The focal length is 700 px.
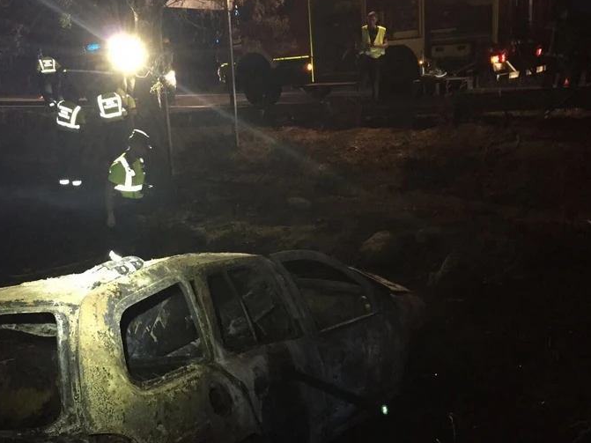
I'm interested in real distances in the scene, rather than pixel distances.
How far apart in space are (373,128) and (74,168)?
5756 millimetres

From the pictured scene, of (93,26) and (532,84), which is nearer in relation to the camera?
(532,84)

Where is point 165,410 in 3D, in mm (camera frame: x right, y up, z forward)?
(-528, -767, 2814)

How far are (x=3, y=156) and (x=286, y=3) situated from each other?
783 cm

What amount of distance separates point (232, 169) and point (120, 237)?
3.24m

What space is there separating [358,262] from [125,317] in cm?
456

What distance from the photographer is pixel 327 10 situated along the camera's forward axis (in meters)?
16.3

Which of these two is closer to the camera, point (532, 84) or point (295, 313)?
point (295, 313)

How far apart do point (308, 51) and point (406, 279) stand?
1041 cm

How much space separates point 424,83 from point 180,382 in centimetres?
1274

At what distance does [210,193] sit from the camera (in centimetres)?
1116

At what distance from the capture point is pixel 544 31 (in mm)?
15550

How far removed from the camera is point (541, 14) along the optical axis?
1573cm

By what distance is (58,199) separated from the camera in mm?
11775

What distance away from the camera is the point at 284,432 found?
346 cm

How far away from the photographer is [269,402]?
11.1 ft

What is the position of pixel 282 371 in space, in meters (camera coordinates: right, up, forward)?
(-0.07, -0.75, 3.52)

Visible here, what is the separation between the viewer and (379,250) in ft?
25.9

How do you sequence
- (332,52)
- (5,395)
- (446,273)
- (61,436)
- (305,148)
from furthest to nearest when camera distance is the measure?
(332,52), (305,148), (446,273), (5,395), (61,436)

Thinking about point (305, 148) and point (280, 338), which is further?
point (305, 148)

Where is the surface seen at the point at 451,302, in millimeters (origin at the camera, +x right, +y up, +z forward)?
(1431, -745, 6530)

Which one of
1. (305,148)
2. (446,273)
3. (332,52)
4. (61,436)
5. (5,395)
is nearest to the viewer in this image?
(61,436)

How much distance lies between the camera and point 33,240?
9.73 metres
